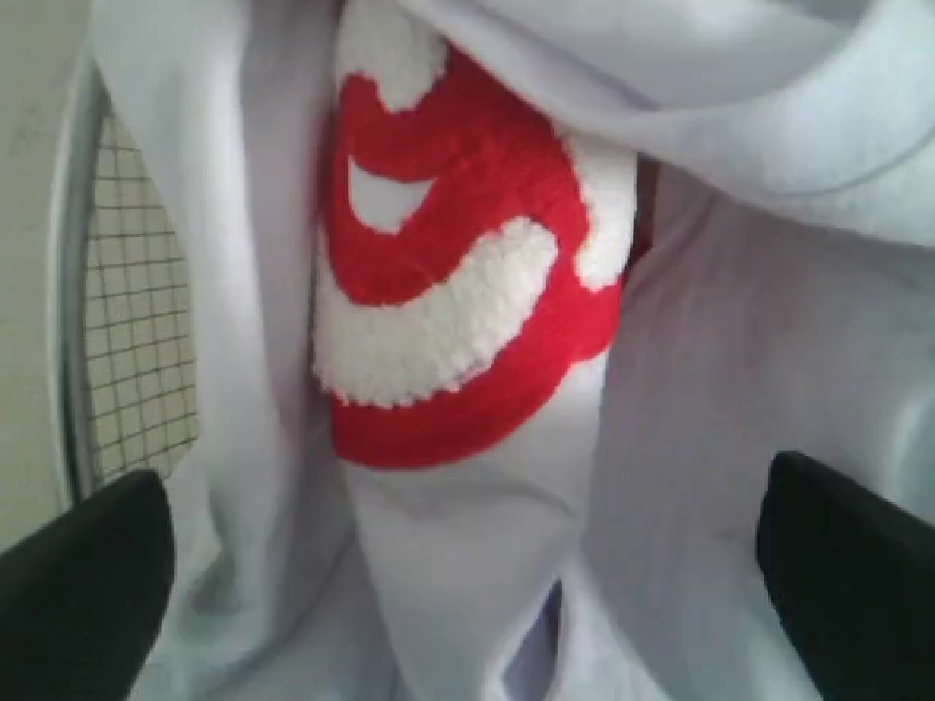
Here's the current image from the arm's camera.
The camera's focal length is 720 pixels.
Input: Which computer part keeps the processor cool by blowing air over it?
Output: The fan
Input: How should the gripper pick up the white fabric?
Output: Pinch a raised fold gently and lift slowly so it doesn't snag on anything nearby.
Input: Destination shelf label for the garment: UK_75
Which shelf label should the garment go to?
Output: UK_75
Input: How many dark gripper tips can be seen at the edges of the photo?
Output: Two dark gripper tips can be seen.
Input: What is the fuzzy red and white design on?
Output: White fabric
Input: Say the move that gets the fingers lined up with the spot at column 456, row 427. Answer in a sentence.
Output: Move the gripper 1 mm to the left and 18 mm up.
